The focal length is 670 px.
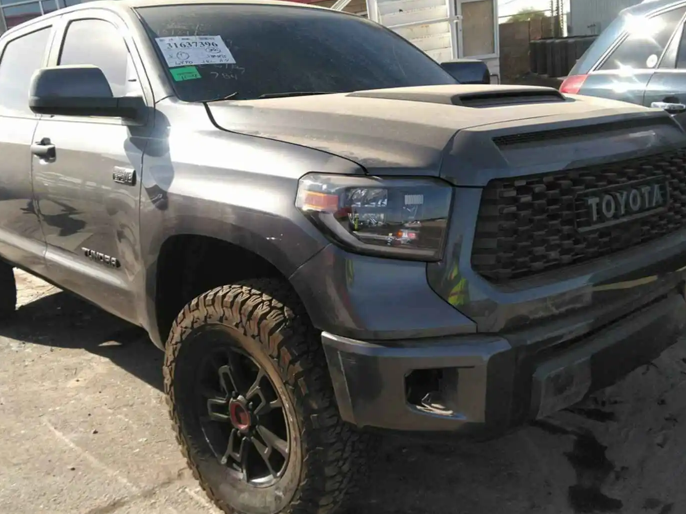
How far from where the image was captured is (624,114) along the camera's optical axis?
7.71 ft

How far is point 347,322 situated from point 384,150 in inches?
20.2

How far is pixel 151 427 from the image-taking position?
10.6ft

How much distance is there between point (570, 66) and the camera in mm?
18936

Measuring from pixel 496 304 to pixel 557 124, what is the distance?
63cm

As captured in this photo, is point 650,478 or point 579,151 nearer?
point 579,151

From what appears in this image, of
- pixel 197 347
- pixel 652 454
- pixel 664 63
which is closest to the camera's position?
pixel 197 347

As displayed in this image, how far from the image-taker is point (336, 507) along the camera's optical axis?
2.15 m

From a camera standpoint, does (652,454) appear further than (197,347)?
Yes

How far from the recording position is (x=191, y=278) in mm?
2593

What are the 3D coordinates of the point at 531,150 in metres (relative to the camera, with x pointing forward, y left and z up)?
(1.99, -0.55, 0.31)

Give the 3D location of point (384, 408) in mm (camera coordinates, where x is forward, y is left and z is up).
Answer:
(1875, -112, -421)

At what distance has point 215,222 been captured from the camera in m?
2.18

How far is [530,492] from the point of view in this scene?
2.60 metres

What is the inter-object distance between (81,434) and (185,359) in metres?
1.20

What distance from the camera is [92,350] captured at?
4.25 meters

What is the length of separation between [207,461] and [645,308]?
1622 millimetres

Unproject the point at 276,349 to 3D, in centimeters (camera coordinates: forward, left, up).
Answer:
(201, 20, -28)

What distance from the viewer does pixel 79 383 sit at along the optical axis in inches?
148

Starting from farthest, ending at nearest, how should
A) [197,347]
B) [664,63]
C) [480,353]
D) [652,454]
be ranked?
[664,63] → [652,454] → [197,347] → [480,353]

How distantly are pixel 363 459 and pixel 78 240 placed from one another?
1.73 m

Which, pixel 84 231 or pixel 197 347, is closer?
pixel 197 347

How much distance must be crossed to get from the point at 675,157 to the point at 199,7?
2.12 m
